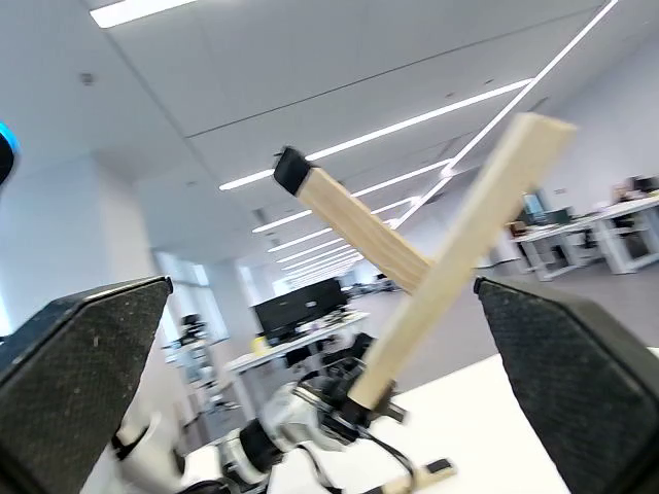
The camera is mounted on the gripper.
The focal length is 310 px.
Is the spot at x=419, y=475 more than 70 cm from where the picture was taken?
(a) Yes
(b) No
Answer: b
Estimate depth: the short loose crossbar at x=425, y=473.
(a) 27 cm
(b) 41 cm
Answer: b
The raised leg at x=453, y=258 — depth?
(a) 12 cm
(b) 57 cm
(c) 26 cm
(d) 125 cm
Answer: c
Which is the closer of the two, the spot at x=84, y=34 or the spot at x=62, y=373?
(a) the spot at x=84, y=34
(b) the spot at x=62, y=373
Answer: b
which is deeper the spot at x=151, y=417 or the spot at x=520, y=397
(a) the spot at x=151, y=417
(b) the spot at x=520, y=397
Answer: a
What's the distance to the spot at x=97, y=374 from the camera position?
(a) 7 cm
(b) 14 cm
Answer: a
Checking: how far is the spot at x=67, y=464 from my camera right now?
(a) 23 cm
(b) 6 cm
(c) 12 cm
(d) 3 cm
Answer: b
